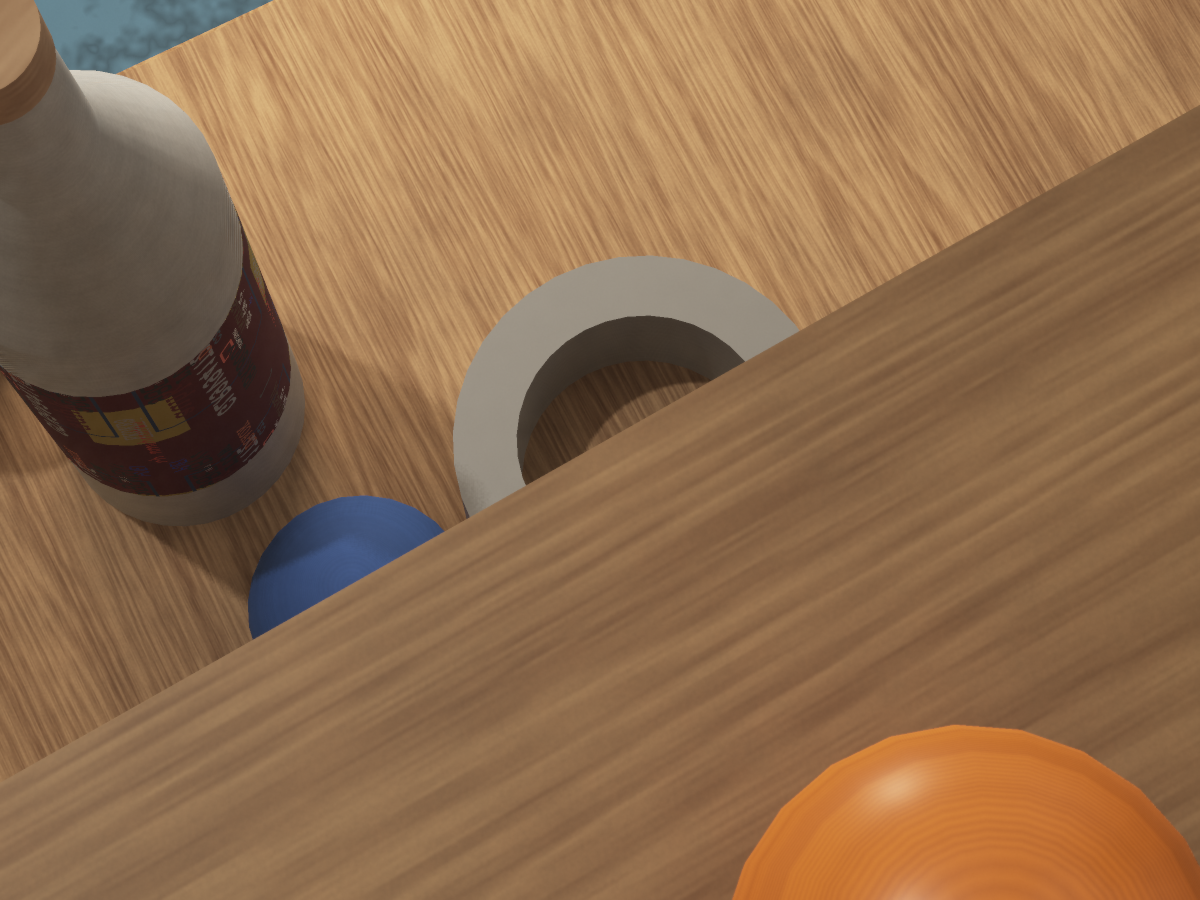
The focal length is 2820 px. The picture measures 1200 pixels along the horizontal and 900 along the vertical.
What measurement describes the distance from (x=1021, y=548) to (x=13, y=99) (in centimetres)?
26.4

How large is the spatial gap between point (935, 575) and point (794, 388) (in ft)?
0.120

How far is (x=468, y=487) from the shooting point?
2.715 ft

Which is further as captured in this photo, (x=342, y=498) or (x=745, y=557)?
(x=342, y=498)

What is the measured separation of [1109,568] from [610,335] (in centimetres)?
43.0

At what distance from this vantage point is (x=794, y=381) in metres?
0.443

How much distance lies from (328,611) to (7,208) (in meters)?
0.252

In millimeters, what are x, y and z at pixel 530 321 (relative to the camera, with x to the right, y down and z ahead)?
(-21, -38, 840)

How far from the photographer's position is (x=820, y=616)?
43.3 centimetres

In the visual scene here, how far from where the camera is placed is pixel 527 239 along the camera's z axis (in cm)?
89.7

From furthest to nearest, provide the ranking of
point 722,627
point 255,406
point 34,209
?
point 255,406, point 34,209, point 722,627

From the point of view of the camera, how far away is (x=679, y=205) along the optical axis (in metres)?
0.900

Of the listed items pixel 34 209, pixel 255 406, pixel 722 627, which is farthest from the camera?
pixel 255 406

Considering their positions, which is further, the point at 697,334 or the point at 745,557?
the point at 697,334

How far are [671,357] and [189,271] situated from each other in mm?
224

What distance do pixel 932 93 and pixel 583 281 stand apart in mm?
145

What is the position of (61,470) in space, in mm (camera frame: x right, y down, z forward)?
(-168, 6, 879)

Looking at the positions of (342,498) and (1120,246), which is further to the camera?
(342,498)

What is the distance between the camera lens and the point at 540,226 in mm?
898

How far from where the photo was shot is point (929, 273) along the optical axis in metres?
0.447

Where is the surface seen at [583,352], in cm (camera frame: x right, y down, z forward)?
(-0.5, -3.0, 86.1)

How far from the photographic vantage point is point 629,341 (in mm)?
865

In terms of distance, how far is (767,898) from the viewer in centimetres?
37.4
